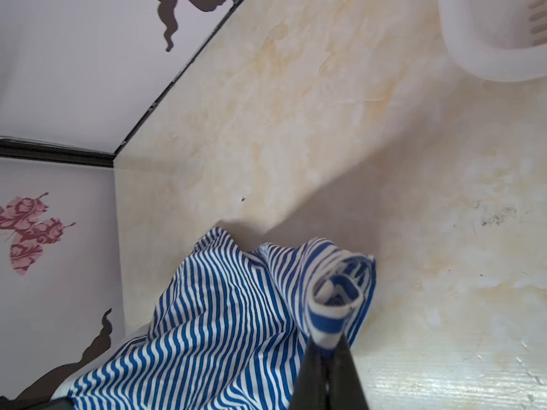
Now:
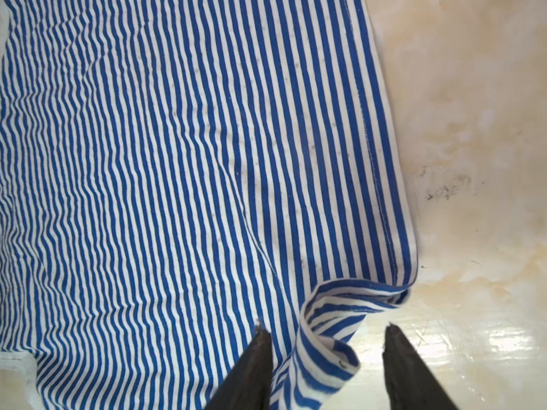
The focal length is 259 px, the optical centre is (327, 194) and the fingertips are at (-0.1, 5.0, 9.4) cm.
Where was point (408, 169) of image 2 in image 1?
[465, 203]
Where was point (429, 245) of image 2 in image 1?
[485, 259]
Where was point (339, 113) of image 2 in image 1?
[410, 164]
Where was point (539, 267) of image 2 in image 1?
out of view
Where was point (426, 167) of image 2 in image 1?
[479, 201]
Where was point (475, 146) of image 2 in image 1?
[518, 185]
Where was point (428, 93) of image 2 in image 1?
[477, 150]
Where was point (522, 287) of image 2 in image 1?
out of view
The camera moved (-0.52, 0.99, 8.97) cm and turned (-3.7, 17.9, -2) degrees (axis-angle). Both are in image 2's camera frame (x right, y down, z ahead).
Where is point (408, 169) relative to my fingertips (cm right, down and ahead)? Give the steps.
Same point in image 1: (465, 203)
Lens distortion: small
Without the rotation = (465, 203) rotated by (3.7, -17.9, 2) degrees = (373, 189)
Disparity in x = 373 − 408 = -35 px
Pixels from centre = 373 − 327 = 46 px
Depth = (focal length × move right − pixels from centre × move ahead) / disparity = (259 × (-0.52) − 46 × 8.97) / (-35) = (-134.68 − 412.62) / (-35) = -547.3 / (-35) = 15.6 cm
Right of the camera = (x − centre x) × depth / focal length = (408 − 327) × 15.6 / 259 = 4.9 cm
Down from the camera = (y − centre y) × depth / focal length = (169 − 194) × 15.6 / 259 = -1.5 cm
Offset = (right, down, depth) − fingertips = (4.9, -1.5, 15.6) − (-0.1, 5.0, 9.4) = (5.0, -6.5, 6.2) cm
Between the fingers? no
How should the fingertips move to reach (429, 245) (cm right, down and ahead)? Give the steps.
Same point in image 1: (485, 259)
Lens distortion: small
Without the rotation = (485, 259) rotated by (3.7, -17.9, 2) degrees = (386, 238)
Disparity in x = 386 − 429 = -43 px
Pixels from centre = 386 − 327 = 59 px
Depth = (focal length × move right − pixels from centre × move ahead) / disparity = (259 × (-0.52) − 59 × 8.97) / (-43) = (-134.68 − 529.23) / (-43) = -663.91 / (-43) = 15.4 cm
Right of the camera = (x − centre x) × depth / focal length = (429 − 327) × 15.4 / 259 = 6.1 cm
Down from the camera = (y − centre y) × depth / focal length = (245 − 194) × 15.4 / 259 = 3.0 cm
Offset = (right, down, depth) − fingertips = (6.1, 3.0, 15.4) − (-0.1, 5.0, 9.4) = (6.2, -2.0, 6.0) cm
Between the fingers? no
